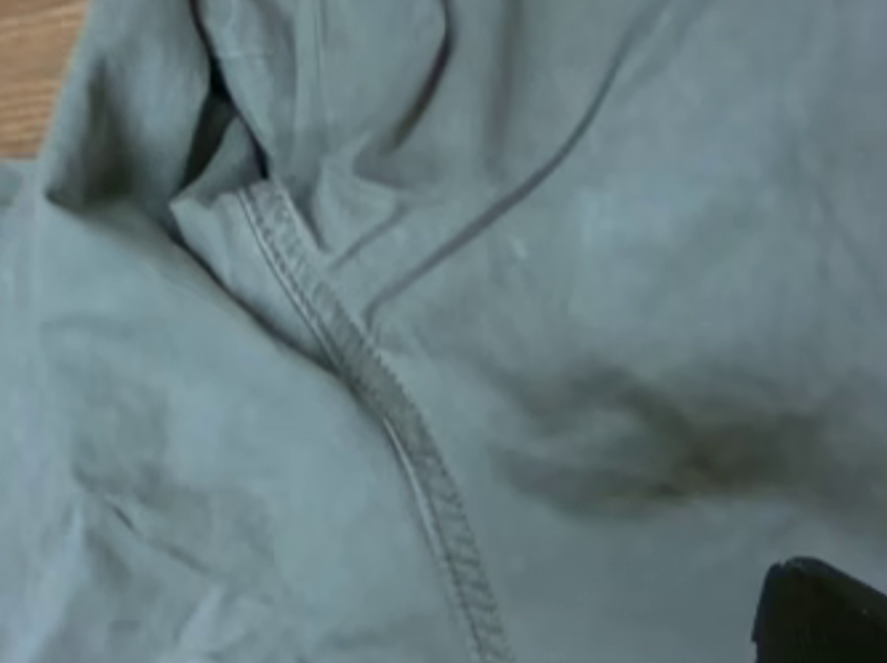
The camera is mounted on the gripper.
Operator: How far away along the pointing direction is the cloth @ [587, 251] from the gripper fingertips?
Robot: 14.3 cm
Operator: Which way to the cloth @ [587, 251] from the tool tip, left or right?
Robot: Right
